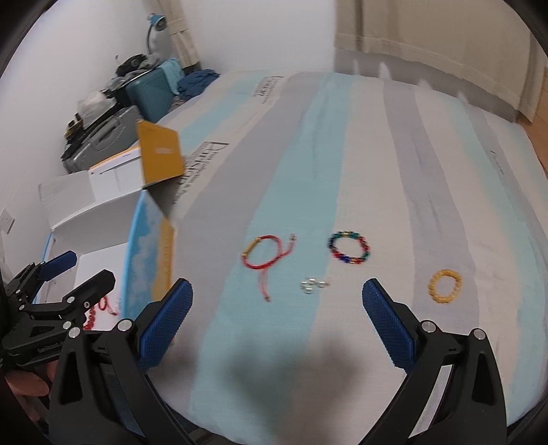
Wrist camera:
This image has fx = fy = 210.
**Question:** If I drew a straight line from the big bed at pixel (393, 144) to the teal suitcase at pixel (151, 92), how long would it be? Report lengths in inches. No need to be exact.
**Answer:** 44 in.

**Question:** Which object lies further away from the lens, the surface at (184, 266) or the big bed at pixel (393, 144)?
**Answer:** The big bed at pixel (393, 144).

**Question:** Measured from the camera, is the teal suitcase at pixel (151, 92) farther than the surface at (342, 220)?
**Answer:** Yes.

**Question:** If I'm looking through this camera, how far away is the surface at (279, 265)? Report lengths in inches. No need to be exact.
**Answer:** 13 in.

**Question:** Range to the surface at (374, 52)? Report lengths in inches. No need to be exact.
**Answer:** 26 in.

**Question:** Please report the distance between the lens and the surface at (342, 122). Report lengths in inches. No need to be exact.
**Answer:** 24 in.

